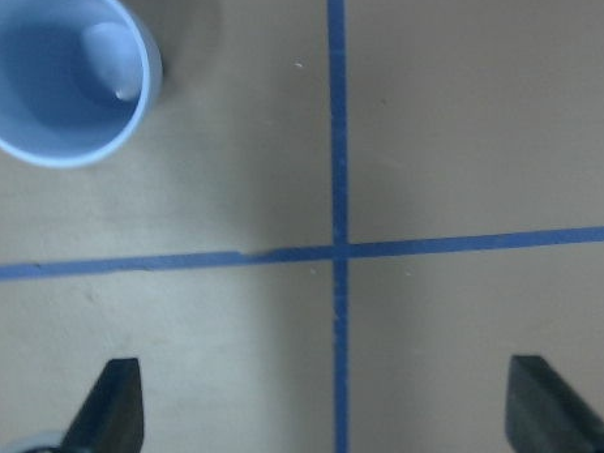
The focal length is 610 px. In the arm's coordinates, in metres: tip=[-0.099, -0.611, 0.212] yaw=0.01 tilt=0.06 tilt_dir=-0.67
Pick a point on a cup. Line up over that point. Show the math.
Cup: pixel (58, 65)
Where the gripper would land: (288, 196)
Gap right in the image ≈ -0.125 m
Gap up in the image ≈ 0.080 m
Image right, in the arm's axes = (cos(yaw), sin(yaw)) = (cos(0.01), sin(0.01)) = (1.000, 0.010)
Image up, in the arm's axes = (-sin(yaw), cos(yaw)) = (-0.010, 1.000)
Move = gap right * image right + gap up * image up = -0.125 * (1.000, 0.010) + 0.080 * (-0.010, 1.000) = (-0.126, 0.079) m
Goal = tip + move = (-0.099, -0.611) + (-0.126, 0.079) = (-0.225, -0.532) m
Distance to move = sqrt((-0.126)^2 + 0.079^2) = 0.149 m
Lined up already (within 0.02 m)? 0.149 >= 0.02, so no
